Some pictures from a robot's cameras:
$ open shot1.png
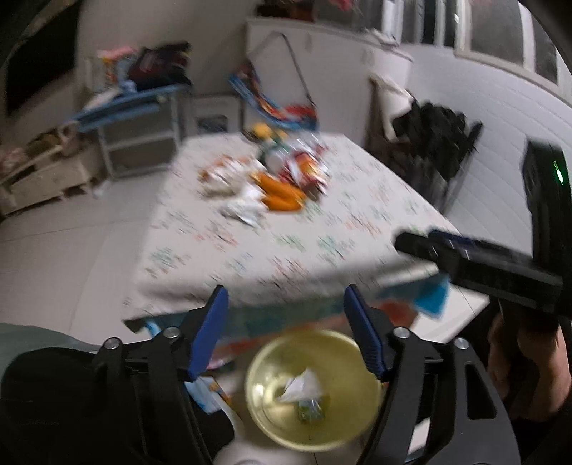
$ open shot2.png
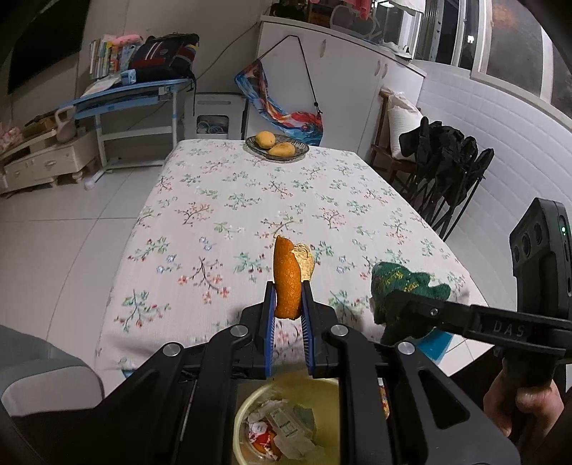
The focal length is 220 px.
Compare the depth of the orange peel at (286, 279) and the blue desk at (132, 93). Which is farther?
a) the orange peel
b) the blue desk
b
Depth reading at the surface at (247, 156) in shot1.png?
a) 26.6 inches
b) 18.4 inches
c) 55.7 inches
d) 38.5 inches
b
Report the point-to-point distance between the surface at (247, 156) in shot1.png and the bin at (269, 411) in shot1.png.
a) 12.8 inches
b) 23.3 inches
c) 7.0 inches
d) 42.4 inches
b
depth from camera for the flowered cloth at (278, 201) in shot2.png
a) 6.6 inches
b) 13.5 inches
b
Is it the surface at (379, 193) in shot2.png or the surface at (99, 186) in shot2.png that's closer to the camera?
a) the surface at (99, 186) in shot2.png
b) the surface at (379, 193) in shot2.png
b
